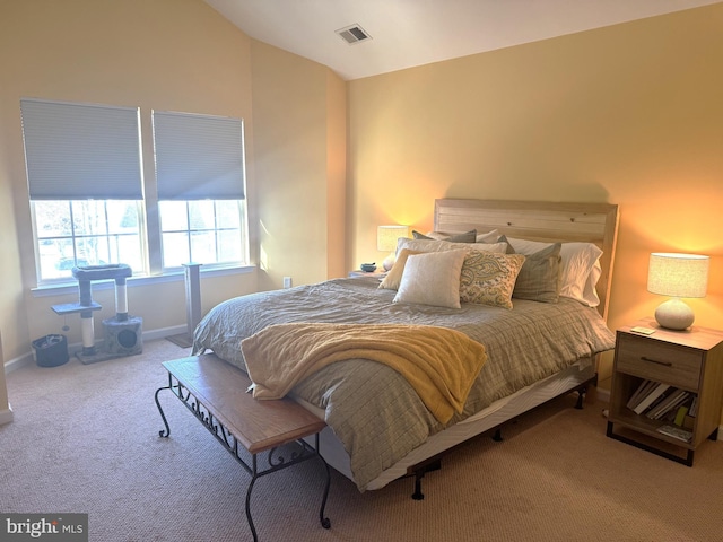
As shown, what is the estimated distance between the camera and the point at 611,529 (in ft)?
7.05

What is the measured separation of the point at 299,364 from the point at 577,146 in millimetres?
2426

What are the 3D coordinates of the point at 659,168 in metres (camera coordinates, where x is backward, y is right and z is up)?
(-3.05, 1.81, 0.62)

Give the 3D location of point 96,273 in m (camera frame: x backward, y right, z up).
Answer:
(-4.05, -2.13, -0.02)

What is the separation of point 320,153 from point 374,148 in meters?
0.52

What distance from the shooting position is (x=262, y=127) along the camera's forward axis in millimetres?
5109

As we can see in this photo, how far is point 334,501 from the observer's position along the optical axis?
7.54 ft

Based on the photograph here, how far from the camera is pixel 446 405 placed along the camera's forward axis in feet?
7.28

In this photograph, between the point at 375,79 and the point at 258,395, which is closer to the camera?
the point at 258,395

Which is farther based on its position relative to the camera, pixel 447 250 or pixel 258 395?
pixel 447 250

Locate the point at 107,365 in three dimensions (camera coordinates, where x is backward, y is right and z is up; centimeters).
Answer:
(-404, -204, -76)

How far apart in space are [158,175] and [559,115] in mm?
3468

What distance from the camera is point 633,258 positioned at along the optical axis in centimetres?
321

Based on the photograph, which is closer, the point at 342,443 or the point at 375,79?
the point at 342,443

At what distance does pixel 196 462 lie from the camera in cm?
264

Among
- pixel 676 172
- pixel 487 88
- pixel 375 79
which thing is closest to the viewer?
pixel 676 172

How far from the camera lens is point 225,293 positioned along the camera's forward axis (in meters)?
5.23

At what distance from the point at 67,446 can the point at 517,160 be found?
3433 mm

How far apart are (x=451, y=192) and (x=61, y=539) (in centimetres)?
338

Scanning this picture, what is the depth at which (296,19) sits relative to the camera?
4160mm

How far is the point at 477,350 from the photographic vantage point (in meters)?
2.42

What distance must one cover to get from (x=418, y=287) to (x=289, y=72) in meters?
2.85

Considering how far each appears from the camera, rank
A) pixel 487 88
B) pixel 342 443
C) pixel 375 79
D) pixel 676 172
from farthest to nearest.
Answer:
pixel 375 79 → pixel 487 88 → pixel 676 172 → pixel 342 443
